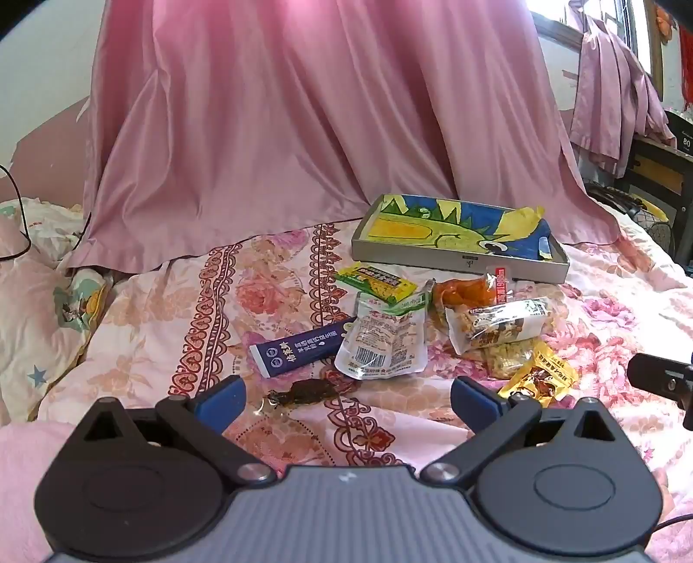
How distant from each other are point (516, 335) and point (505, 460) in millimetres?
311

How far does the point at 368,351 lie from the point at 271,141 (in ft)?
1.766

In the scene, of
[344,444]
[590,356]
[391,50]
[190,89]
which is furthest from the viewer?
[391,50]

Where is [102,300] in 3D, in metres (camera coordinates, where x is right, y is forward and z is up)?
(-0.384, 0.393, 0.000)

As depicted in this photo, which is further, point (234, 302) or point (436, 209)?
point (436, 209)

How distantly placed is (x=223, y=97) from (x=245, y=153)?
0.463ft

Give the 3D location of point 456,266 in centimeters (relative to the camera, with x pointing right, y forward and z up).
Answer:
(16.4, 46.7, 5.2)

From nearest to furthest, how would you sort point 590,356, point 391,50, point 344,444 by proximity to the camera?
1. point 344,444
2. point 590,356
3. point 391,50

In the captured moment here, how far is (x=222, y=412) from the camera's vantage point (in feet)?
0.357

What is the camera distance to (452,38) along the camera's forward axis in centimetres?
47.4

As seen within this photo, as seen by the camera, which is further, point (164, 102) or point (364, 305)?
point (164, 102)

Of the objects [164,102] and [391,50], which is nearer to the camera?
[164,102]

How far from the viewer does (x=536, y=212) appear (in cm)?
58.6

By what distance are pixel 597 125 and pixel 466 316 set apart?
87.9cm

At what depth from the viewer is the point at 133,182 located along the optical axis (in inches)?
19.95

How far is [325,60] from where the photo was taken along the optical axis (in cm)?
50.6

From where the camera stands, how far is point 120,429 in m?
0.064

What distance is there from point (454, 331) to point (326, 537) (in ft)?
1.050

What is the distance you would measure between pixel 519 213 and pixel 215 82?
2.293 ft

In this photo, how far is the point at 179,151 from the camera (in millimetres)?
522

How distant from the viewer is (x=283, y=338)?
13.98 inches

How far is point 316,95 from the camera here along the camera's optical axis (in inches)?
21.43

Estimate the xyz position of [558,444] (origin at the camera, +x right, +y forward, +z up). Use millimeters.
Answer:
(51, 60, -35)
